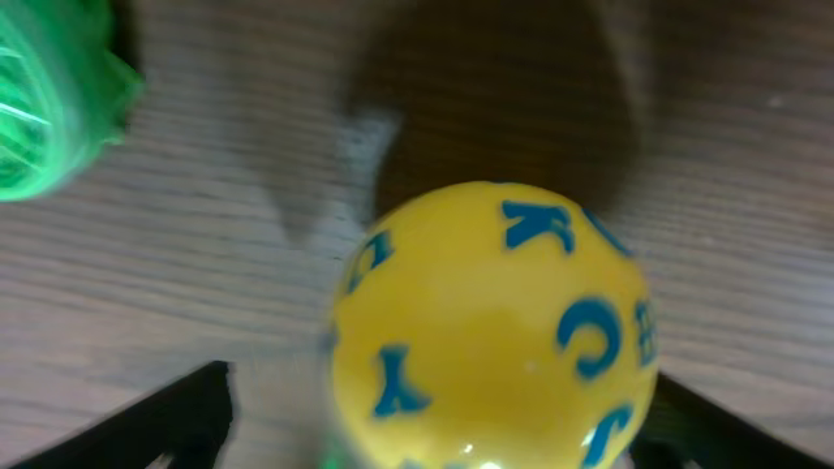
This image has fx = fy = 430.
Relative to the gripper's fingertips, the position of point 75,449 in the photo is lower.
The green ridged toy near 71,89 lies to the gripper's left.
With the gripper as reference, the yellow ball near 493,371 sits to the right.
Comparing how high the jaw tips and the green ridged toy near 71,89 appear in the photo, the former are lower.
